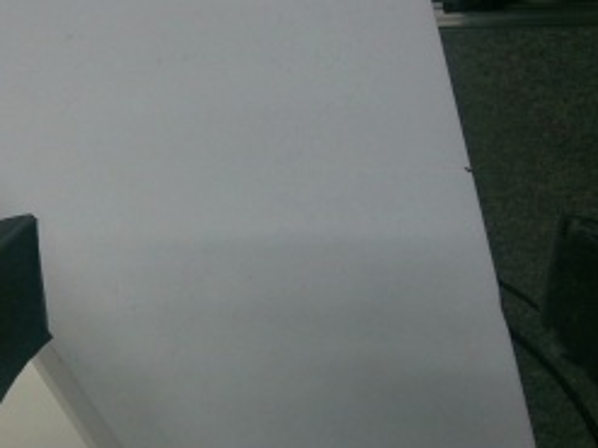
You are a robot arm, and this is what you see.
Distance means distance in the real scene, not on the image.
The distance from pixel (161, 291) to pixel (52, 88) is 12cm.
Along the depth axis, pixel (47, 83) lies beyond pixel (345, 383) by 7cm.
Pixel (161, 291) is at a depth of 17cm.
